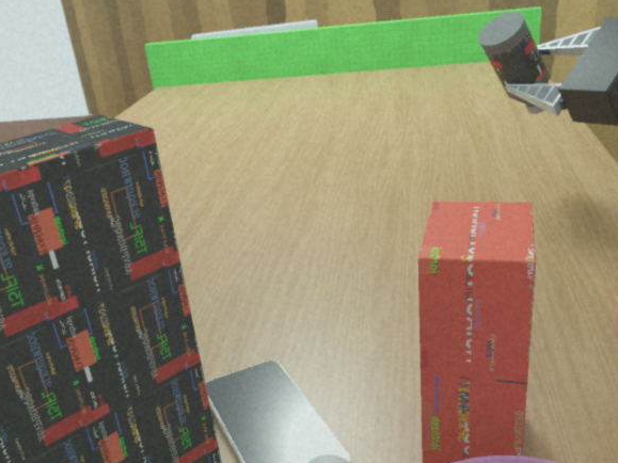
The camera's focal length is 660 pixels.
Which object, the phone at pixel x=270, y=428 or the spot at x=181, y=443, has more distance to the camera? phone at pixel x=270, y=428
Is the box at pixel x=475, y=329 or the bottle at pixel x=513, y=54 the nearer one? box
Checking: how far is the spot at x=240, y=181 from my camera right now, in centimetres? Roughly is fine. 107
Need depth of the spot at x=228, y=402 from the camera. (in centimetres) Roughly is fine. 55
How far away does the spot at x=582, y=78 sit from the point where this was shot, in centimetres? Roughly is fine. 75
